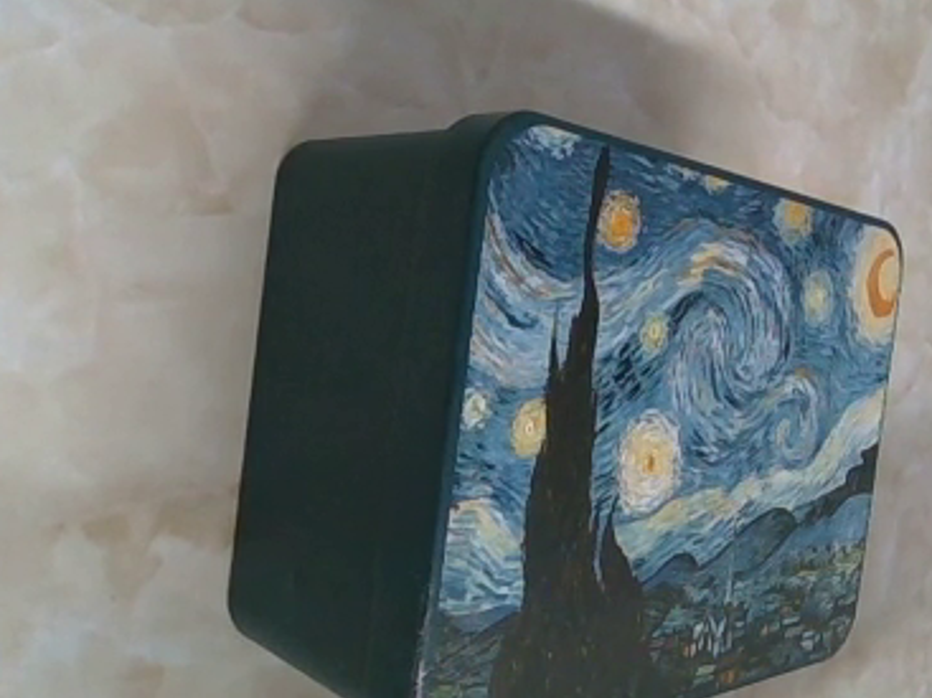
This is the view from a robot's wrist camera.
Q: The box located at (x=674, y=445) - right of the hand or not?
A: yes
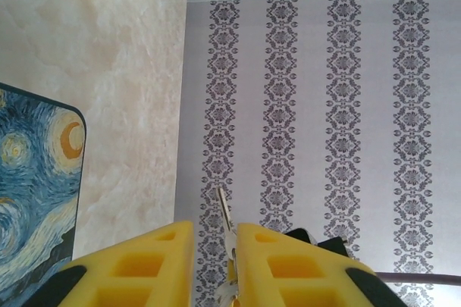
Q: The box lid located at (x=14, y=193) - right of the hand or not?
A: no
